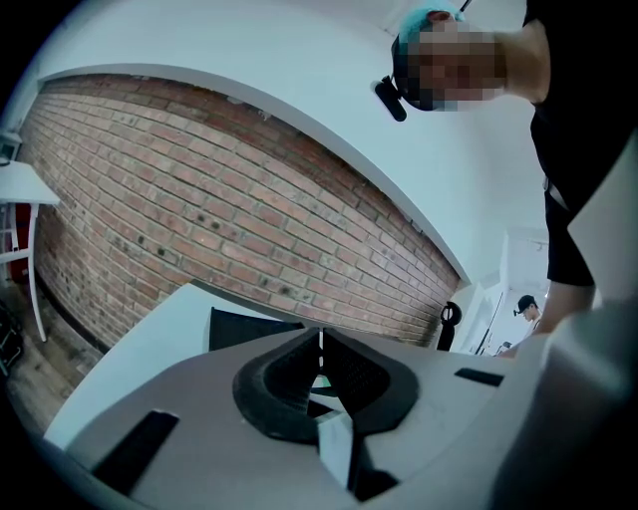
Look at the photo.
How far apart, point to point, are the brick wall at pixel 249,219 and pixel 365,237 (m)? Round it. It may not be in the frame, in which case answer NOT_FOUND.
Approx. 0.49 m.
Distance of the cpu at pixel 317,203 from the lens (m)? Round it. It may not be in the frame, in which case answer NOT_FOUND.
NOT_FOUND
